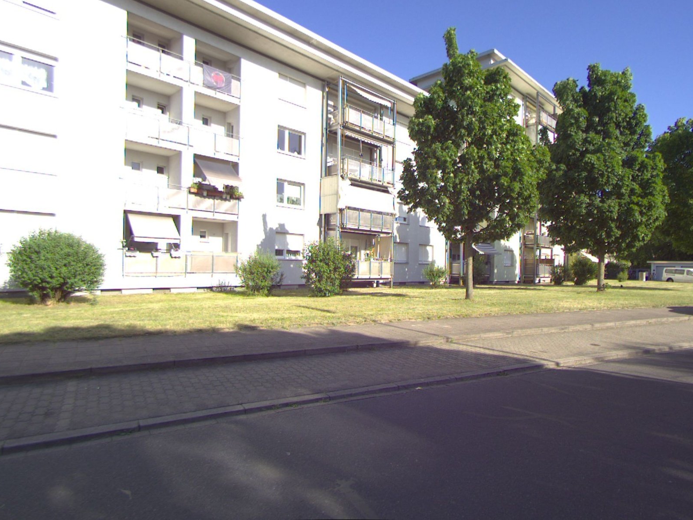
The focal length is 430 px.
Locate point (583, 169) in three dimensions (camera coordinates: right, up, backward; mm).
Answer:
(11680, 4265, -21030)

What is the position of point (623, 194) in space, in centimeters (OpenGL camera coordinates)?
(1364, 308, -2106)

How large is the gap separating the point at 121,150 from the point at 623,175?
77.1 feet

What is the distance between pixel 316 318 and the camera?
942cm

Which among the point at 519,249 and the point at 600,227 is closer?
the point at 600,227

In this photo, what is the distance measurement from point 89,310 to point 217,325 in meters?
3.84

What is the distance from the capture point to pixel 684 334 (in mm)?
10092

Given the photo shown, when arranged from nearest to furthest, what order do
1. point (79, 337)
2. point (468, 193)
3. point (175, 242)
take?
point (79, 337), point (468, 193), point (175, 242)

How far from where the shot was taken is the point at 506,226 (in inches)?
582

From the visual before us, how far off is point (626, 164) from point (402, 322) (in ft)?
60.2

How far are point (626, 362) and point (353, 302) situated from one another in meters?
7.28

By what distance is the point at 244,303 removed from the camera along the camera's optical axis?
472 inches

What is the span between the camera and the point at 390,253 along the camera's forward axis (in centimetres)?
2752

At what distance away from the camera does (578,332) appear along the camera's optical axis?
9.75 meters

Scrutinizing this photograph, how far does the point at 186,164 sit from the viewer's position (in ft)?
63.1

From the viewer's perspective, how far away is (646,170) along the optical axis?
21.7m

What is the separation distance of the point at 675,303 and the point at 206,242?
20.4 m

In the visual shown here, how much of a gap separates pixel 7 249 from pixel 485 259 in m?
31.6

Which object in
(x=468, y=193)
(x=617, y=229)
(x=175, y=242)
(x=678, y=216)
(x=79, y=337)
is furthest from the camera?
(x=678, y=216)

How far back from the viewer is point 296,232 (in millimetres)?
24103

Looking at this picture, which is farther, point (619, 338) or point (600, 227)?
point (600, 227)

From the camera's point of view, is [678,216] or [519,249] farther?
[519,249]

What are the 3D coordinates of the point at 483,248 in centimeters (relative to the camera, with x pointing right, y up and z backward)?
(1087, 83, -3393)
